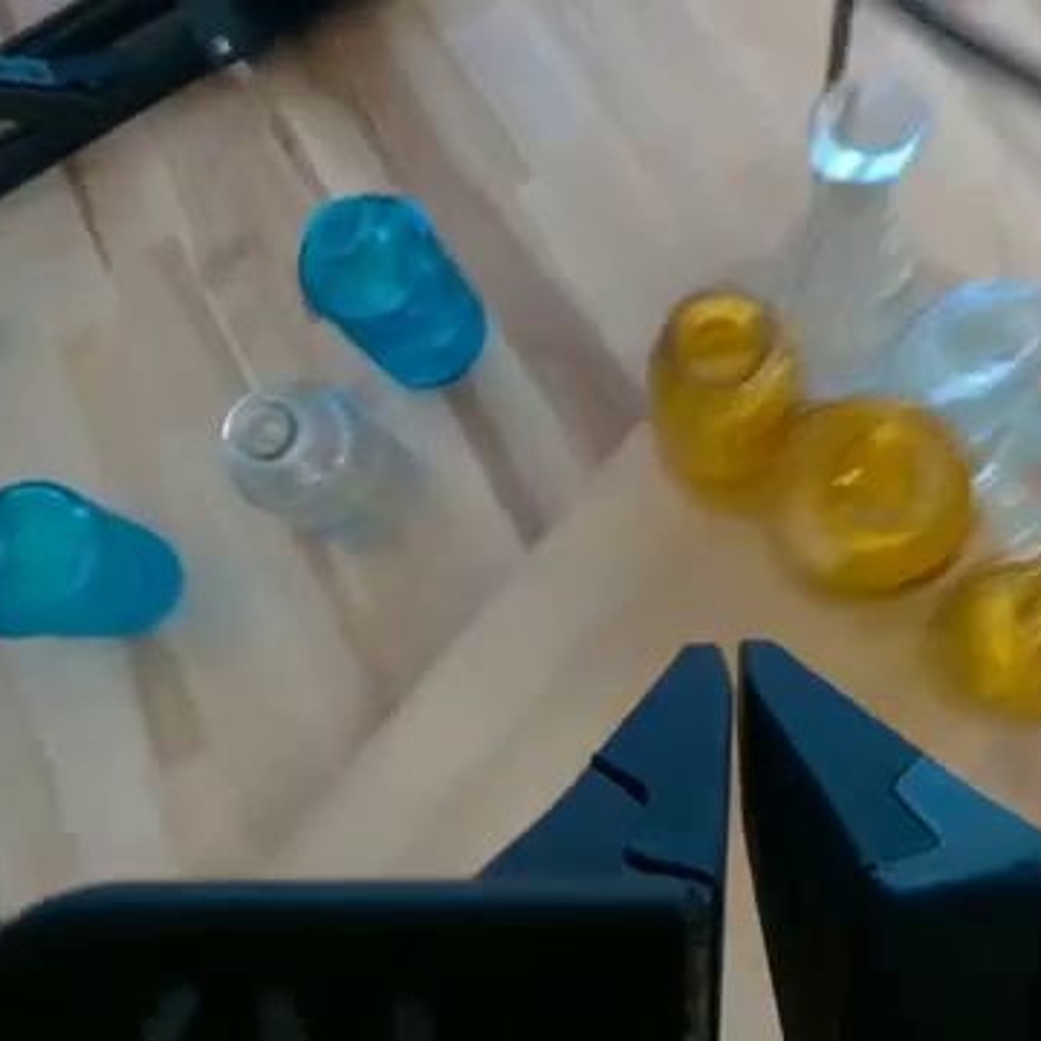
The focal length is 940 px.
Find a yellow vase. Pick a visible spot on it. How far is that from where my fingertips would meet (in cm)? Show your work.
Where the fingertips would meet: at (731, 680), depth ≈ 10.9 cm
Yellow vase: at (868, 510), depth ≈ 30.3 cm
Ahead = object depth - fingertip depth = 30.3 - 10.9 = 19.4 cm
Right of the fingertips ≈ 6.3 cm
Down from the fingertips ≈ -2.2 cm
Total distance = sqrt(ahead^2 + right^2 + down^2) = sqrt(19.4^2 + 6.3^2 + (-2.2)^2) = 20.5 cm
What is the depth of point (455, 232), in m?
0.502
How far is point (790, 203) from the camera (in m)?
0.480
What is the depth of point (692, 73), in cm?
50.3
